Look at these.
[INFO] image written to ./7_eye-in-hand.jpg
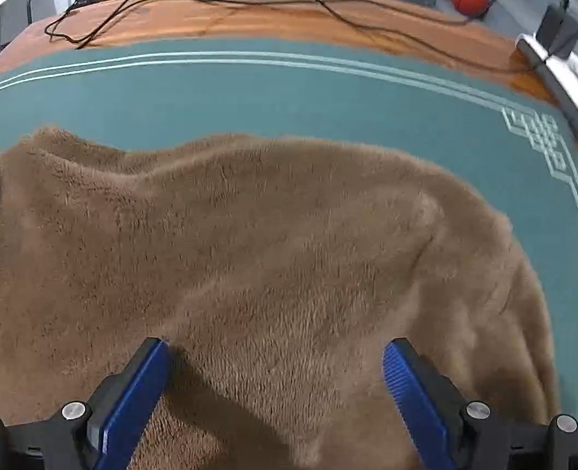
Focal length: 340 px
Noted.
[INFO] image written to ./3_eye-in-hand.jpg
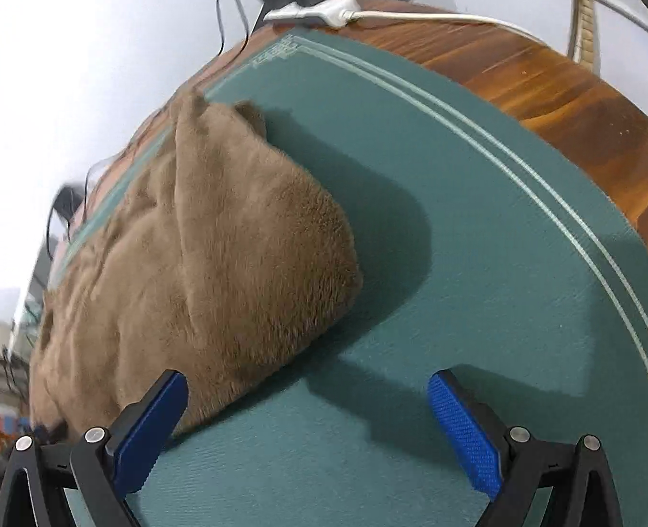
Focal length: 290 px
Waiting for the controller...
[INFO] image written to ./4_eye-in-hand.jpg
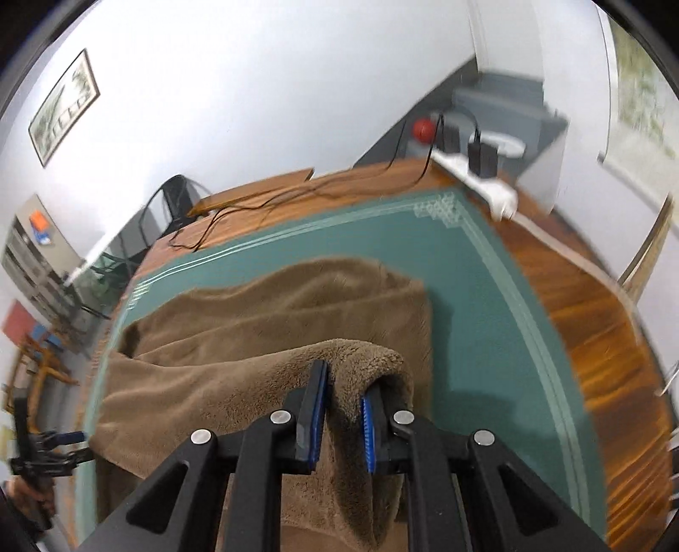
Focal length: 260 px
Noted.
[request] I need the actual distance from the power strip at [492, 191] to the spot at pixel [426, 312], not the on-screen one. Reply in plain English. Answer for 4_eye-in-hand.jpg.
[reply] About 27.3 centimeters apart.
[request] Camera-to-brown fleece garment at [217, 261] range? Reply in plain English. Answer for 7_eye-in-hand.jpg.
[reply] Close to 15.1 centimeters.
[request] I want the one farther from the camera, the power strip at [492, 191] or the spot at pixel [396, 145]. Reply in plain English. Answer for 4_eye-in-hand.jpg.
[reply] The spot at pixel [396, 145], by depth.
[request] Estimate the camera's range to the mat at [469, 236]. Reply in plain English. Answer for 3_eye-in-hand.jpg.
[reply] It's roughly 11.5 centimeters from the lens.
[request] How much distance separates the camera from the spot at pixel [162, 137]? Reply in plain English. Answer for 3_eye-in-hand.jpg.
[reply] Depth: 34.8 centimeters.
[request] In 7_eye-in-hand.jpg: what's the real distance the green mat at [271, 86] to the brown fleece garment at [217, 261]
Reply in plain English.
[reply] It's about 16.3 centimeters.
